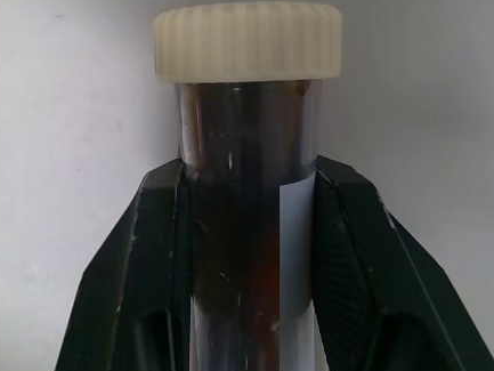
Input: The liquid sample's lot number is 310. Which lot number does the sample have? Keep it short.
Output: lot 310
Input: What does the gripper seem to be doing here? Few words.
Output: gripping a capped tube
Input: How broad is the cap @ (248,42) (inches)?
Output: approx. 0.5 in
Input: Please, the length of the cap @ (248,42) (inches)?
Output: approx. 1.3 in
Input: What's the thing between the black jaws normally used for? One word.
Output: storage
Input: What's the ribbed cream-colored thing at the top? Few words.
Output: a screw cap
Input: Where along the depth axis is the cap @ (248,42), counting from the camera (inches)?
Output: approx. 2.7 in
